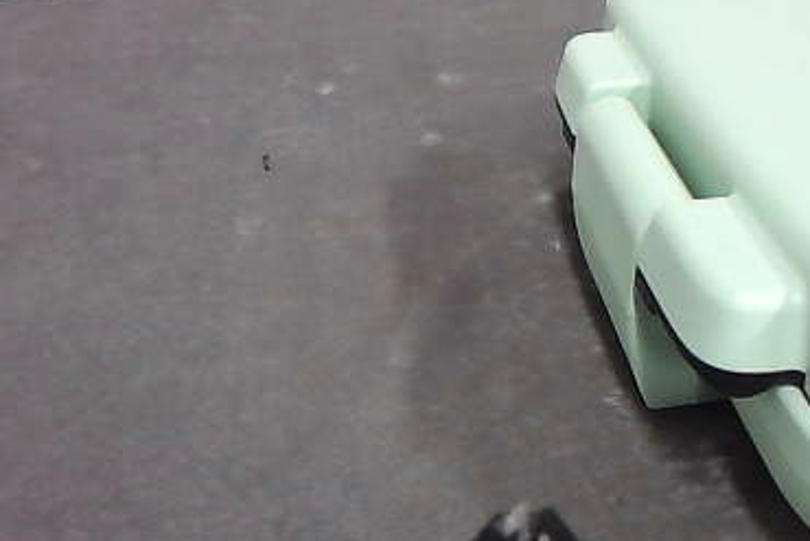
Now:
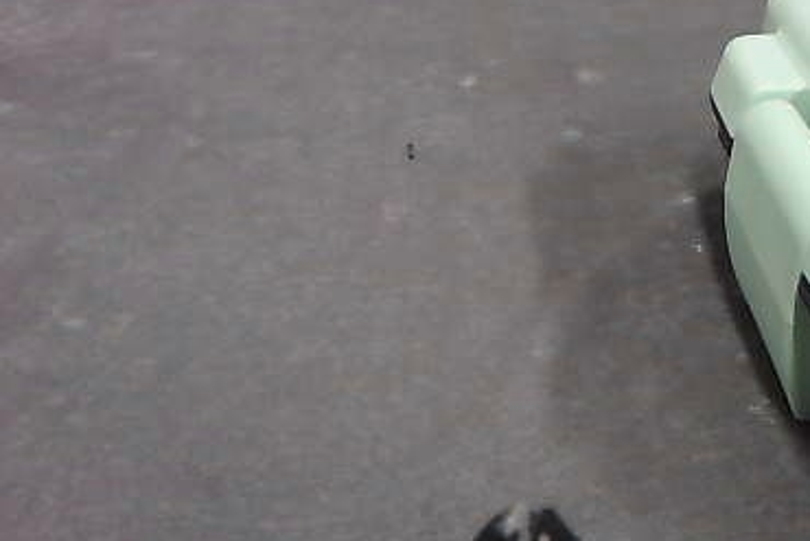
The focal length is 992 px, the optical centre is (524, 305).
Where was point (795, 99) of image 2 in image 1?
[632, 96]
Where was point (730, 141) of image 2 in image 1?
[573, 139]
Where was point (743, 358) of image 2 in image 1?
[599, 351]
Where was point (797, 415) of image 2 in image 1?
[648, 404]
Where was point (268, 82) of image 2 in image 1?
[116, 98]
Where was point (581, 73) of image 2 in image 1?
[440, 76]
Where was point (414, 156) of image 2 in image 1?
[270, 167]
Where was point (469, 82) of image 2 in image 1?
[327, 89]
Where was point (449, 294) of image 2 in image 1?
[305, 306]
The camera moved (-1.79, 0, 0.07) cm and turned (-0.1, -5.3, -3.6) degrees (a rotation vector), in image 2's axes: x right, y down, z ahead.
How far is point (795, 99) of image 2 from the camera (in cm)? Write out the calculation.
In image 1: (632, 96)
Lens distortion: small
With the camera's turn undone = (632, 96) rotated by (0.1, 5.3, 3.6) degrees = (739, 101)
Shift in x = 739 - 795 = -56 px
Pixels from centre = 739 - 524 = 215 px
Depth = (focal length * move right - pixels from centre * move ahead) / shift = (992 * (-1.79) - 215 * 0.07) / (-56) = (-1775.68 - 15.05) / (-56) = -1790.73 / (-56) = 32.0 cm
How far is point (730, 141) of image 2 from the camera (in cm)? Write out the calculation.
In image 1: (573, 139)
Lens distortion: small
With the camera's turn undone = (573, 139) rotated by (0.1, 5.3, 3.6) degrees = (676, 142)
Shift in x = 676 - 730 = -54 px
Pixels from centre = 676 - 524 = 152 px
Depth = (focal length * move right - pixels from centre * move ahead) / shift = (992 * (-1.79) - 152 * 0.07) / (-54) = (-1775.68 - 10.64) / (-54) = -1786.32 / (-54) = 33.1 cm
